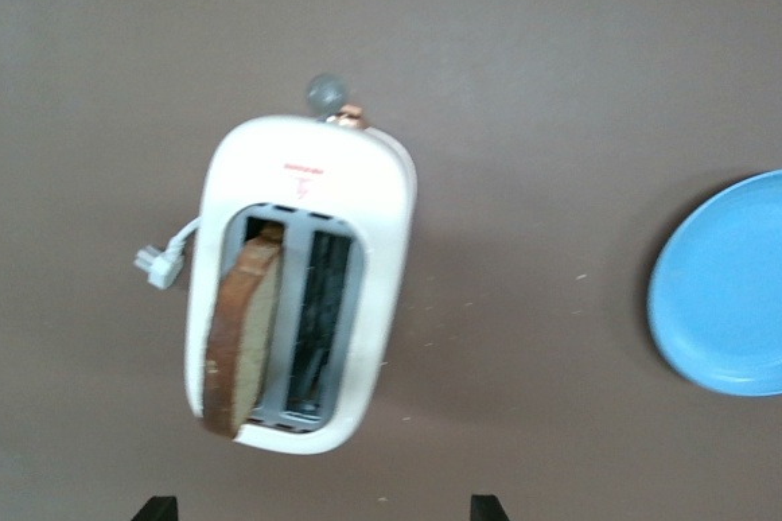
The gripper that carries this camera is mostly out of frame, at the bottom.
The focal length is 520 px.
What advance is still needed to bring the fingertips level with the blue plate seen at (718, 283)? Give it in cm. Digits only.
29.7
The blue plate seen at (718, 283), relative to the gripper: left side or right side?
right
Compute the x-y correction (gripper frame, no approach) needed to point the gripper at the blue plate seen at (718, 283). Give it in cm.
right by 32.5, then up by 6.2
